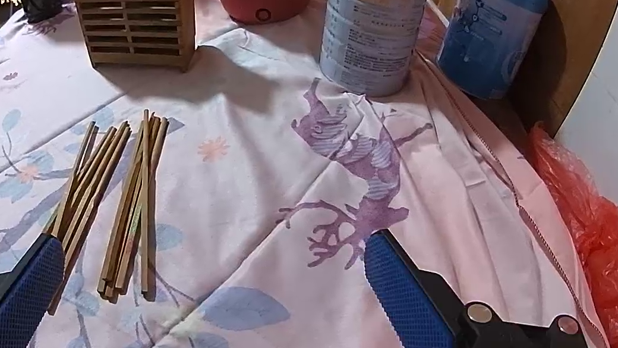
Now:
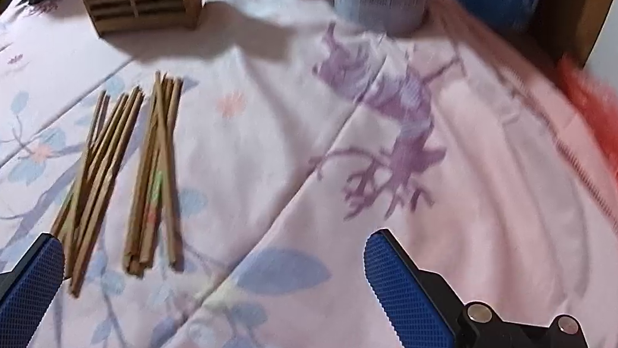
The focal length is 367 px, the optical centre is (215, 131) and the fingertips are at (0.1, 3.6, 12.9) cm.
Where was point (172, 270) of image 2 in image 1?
[144, 298]
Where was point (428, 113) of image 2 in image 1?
[396, 173]
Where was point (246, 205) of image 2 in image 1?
[218, 245]
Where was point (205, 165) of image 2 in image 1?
[183, 204]
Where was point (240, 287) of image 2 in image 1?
[206, 319]
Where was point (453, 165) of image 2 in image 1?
[416, 223]
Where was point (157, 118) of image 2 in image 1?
[141, 154]
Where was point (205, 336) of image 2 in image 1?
out of view
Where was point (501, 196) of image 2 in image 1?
[459, 255]
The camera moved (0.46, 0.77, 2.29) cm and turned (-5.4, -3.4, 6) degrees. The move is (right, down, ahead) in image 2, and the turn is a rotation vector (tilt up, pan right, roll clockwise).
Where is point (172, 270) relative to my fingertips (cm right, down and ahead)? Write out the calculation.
Match in image 1: (144, 298)
Lens distortion: too large to triangulate
Depth by eye ≈ 25.0 cm
Right of the camera ≈ -3.1 cm
Down from the camera ≈ 10.1 cm
Offset = (right, down, depth) - fingertips = (-3.1, 10.1, 25.0) - (0.1, 3.6, 12.9) = (-3.2, 6.5, 12.1) cm
If I closed now, would that point be between the fingertips? no
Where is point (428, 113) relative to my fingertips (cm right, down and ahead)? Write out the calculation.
Match in image 1: (396, 173)
Lens distortion: too large to triangulate
Depth by eye ≈ 29.1 cm
Right of the camera ≈ 19.2 cm
Down from the camera ≈ -1.6 cm
Offset = (right, down, depth) - fingertips = (19.2, -1.6, 29.1) - (0.1, 3.6, 12.9) = (19.1, -5.2, 16.2) cm
If I closed now, would that point be between the fingertips? no
